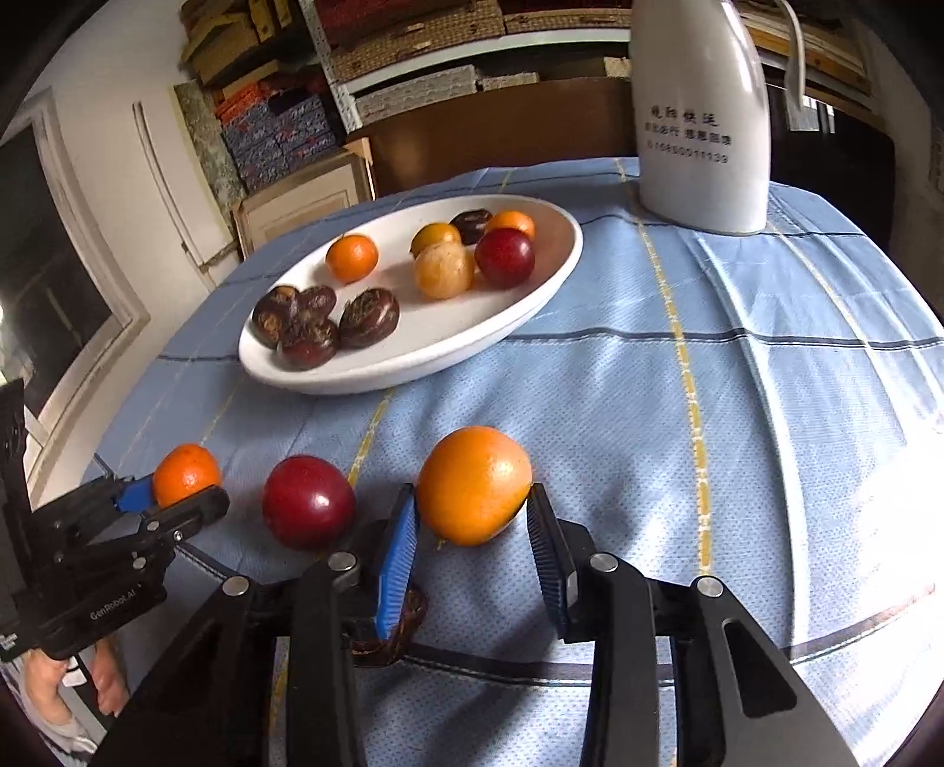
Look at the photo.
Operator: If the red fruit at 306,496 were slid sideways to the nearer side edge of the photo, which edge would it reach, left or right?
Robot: left
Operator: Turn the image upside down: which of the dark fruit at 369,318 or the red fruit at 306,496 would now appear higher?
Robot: the red fruit
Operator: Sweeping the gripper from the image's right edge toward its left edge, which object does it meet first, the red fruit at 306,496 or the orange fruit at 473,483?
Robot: the orange fruit
